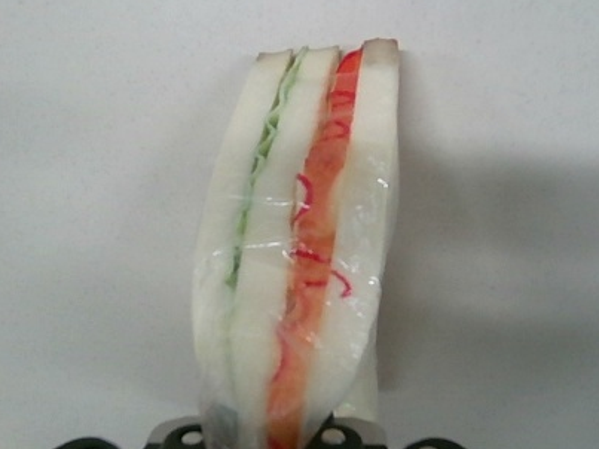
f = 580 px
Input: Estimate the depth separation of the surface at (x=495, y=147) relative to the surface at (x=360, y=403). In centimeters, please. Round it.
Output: 6 cm.
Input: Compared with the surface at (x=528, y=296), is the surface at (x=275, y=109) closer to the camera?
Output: Yes.
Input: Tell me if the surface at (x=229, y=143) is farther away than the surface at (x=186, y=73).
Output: No.
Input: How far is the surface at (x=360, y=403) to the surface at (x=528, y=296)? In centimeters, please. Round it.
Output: 10 cm.
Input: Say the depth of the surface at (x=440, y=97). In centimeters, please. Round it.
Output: 19 cm.
